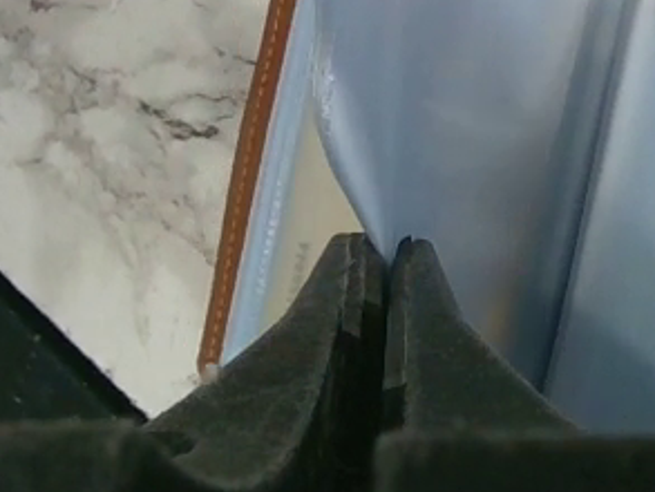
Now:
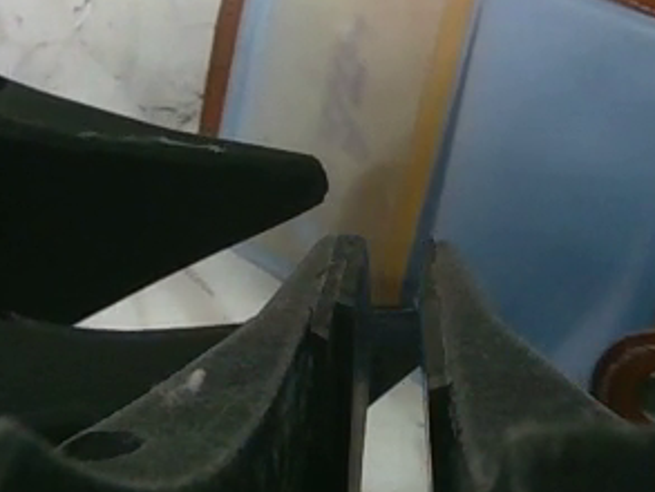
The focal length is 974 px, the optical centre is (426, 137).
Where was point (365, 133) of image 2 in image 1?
moved
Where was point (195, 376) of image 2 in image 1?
on the gripper
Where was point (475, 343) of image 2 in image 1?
on the gripper
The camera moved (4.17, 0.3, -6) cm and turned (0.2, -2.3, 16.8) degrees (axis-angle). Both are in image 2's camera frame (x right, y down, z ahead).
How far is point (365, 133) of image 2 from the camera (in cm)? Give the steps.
Match in image 1: it moved, so can't triangulate
Estimated depth ≈ 22.3 cm
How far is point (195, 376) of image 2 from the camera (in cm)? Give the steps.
Match in image 1: it moves with the camera, so can't triangulate
Estimated depth ≈ 9.1 cm
